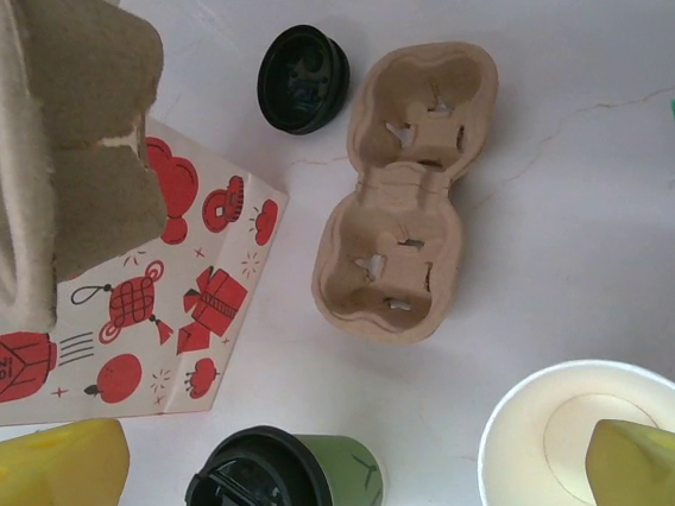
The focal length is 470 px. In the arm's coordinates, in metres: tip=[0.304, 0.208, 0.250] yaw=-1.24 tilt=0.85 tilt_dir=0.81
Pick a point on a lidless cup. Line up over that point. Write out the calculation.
Lidless cup: pixel (555, 456)
Where the gripper would land: (483, 423)
Gap right in the image ≈ 0.016 m
Gap up in the image ≈ -0.022 m
Image right, in the arm's axes = (cos(yaw), sin(yaw)) = (cos(-1.24), sin(-1.24)) = (0.325, -0.946)
Image up, in the arm's axes = (-sin(yaw), cos(yaw)) = (0.946, 0.325)
Move = gap right × image right + gap up × image up = 0.016 × (0.325, -0.946) + (-0.022) × (0.946, 0.325) = (-0.016, -0.022) m
Target = tip + move = (0.304, 0.208) + (-0.016, -0.022) = (0.288, 0.186) m
Distance to move = √((-0.016)² + (-0.022)²) = 0.027 m
Lined up before the move (within 0.02 m)? 0.027 ≥ 0.02, so no
